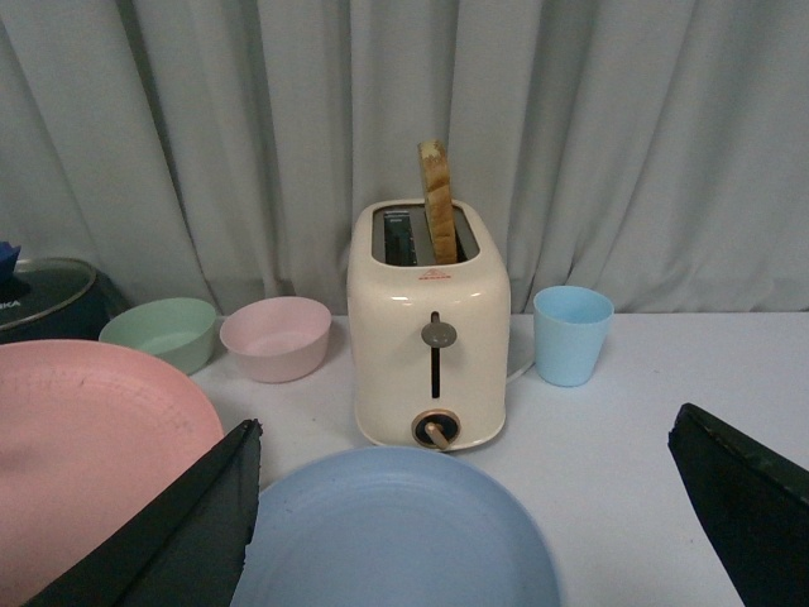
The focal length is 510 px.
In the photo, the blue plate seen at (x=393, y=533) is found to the left of the gripper.
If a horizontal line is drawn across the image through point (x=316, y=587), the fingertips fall above it.
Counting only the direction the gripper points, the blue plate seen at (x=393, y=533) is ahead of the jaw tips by 157 millimeters.
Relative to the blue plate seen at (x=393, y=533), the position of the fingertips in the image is higher.
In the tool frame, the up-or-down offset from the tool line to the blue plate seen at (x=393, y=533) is 251 millimeters down.
